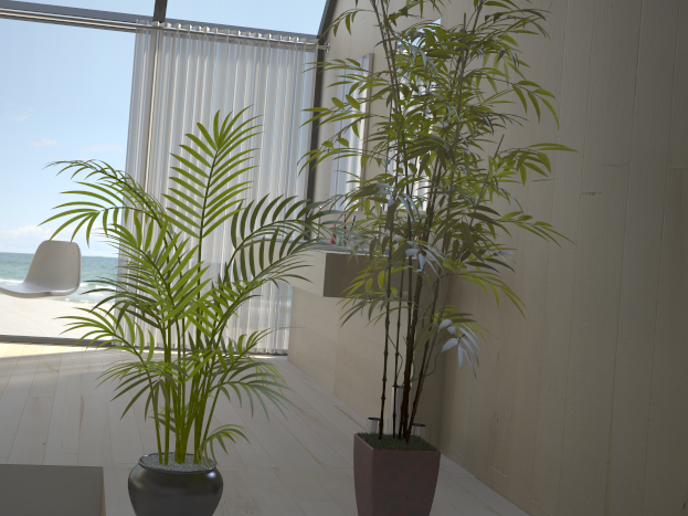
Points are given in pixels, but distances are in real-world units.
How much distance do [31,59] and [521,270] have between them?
14.0 meters

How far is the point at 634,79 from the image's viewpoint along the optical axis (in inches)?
110

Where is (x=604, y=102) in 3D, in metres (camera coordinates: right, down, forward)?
(0.77, -0.46, 2.94)

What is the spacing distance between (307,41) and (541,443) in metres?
3.88

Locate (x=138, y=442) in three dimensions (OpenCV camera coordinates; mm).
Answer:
(-786, 705, 3722)

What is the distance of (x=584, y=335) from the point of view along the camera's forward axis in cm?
297

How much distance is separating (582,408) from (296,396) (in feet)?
7.59

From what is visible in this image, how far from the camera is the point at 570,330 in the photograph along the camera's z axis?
120 inches

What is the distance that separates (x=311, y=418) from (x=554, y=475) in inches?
63.7

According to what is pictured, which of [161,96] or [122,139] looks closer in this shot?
[161,96]

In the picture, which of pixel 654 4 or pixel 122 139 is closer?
pixel 654 4

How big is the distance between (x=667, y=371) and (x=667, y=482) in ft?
0.90

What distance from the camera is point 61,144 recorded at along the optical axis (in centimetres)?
1592

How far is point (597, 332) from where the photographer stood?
2.90 meters

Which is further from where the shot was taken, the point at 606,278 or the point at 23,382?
the point at 23,382

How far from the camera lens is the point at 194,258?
6.26m

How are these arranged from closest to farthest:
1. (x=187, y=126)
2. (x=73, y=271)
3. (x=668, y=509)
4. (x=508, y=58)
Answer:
1. (x=668, y=509)
2. (x=508, y=58)
3. (x=73, y=271)
4. (x=187, y=126)

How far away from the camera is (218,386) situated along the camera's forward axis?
260 centimetres

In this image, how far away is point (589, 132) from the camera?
3.02 metres

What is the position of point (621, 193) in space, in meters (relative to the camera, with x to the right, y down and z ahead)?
(0.78, -0.18, 2.82)

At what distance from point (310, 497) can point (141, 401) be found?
158cm

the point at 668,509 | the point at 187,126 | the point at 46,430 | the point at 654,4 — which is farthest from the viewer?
the point at 187,126

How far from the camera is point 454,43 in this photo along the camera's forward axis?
2525 millimetres
